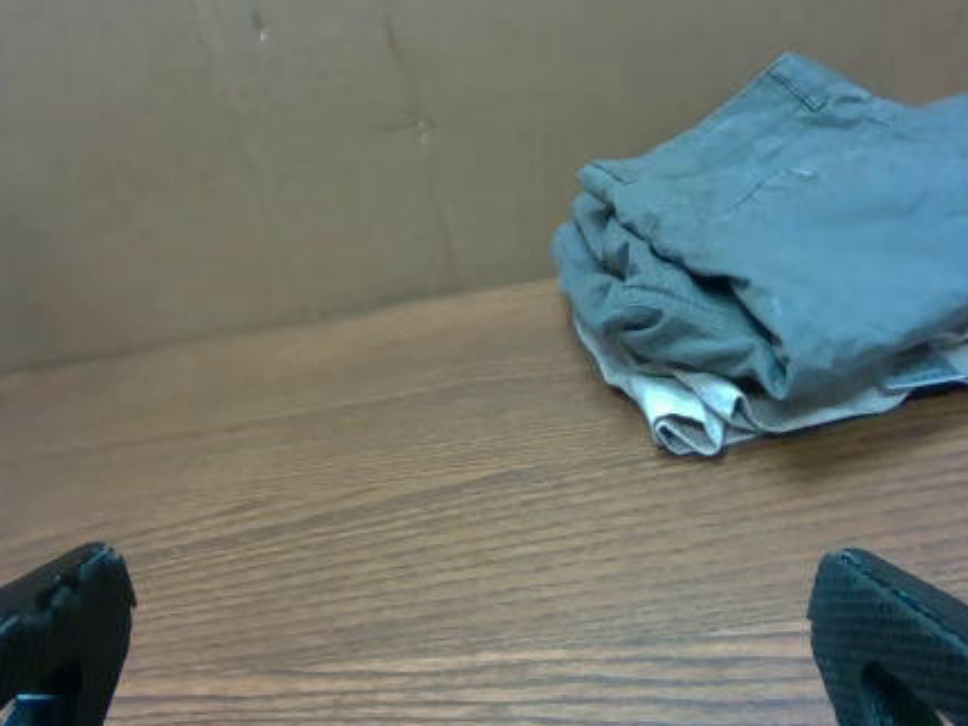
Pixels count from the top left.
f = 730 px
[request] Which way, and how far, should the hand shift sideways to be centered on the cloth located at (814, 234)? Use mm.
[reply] 183 mm right
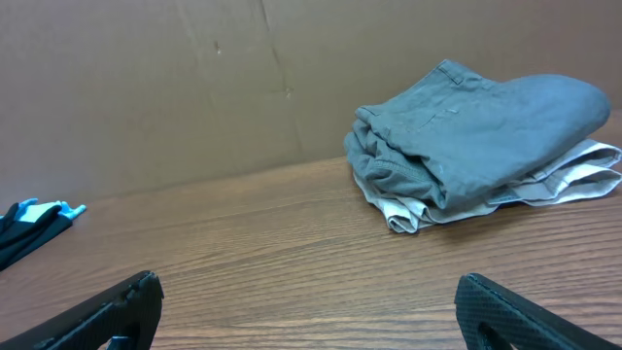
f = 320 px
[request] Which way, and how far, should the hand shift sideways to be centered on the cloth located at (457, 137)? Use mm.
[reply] 183 mm right
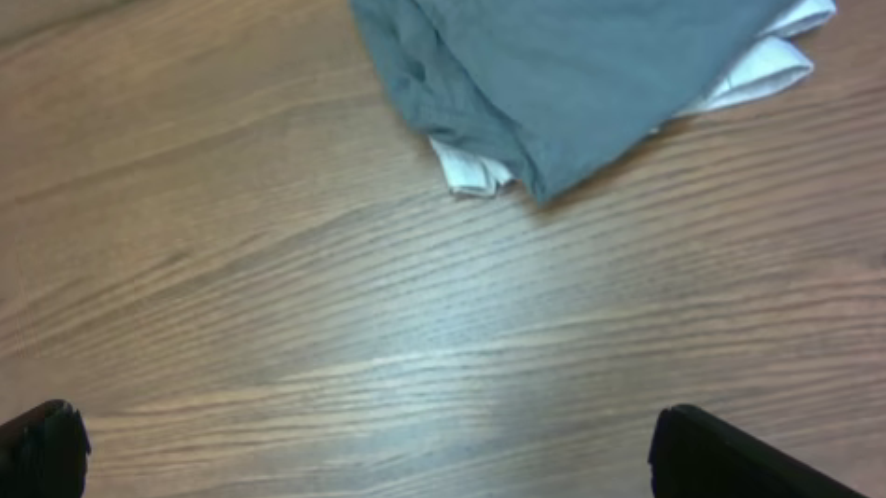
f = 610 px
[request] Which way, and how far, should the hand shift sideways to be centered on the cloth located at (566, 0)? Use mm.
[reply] 128 mm right
